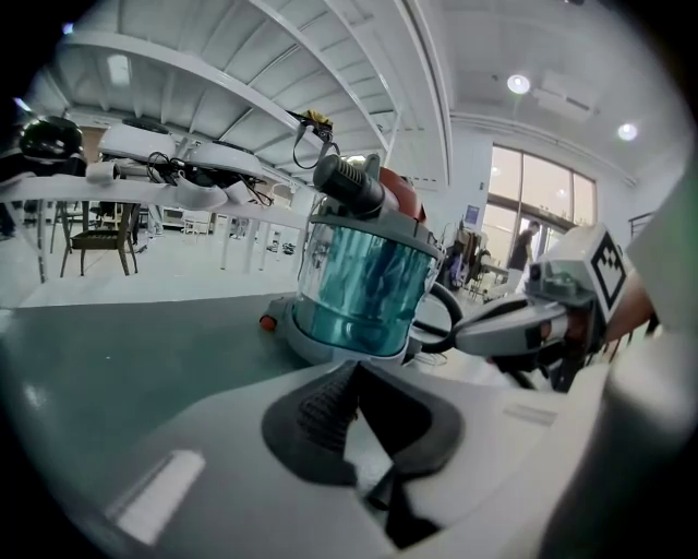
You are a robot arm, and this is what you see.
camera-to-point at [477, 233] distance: 3.17 metres
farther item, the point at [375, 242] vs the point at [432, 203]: the point at [432, 203]
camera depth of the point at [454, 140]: 3.32 metres
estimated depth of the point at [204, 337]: 0.30 metres
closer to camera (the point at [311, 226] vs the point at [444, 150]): the point at [311, 226]
